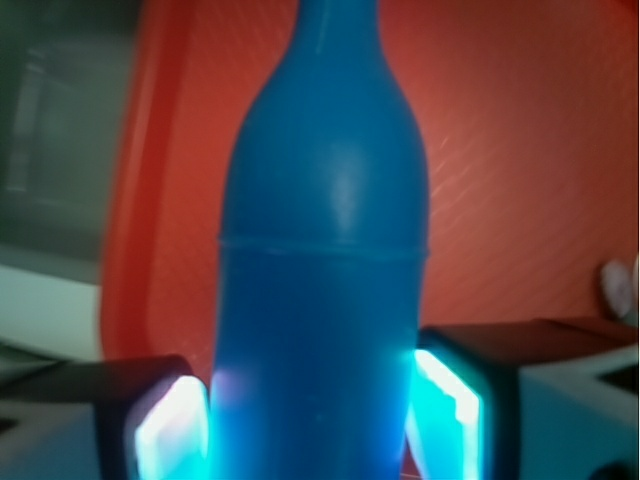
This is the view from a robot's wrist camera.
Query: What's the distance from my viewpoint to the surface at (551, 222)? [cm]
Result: Roughly 16.3cm.
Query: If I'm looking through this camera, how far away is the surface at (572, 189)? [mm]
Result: Roughly 161mm.
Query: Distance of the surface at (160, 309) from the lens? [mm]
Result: Roughly 179mm.
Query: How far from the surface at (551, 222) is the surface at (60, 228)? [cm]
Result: Roughly 26.9cm.
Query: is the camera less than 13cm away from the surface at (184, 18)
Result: Nope.
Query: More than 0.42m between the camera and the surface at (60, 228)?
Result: Nope.
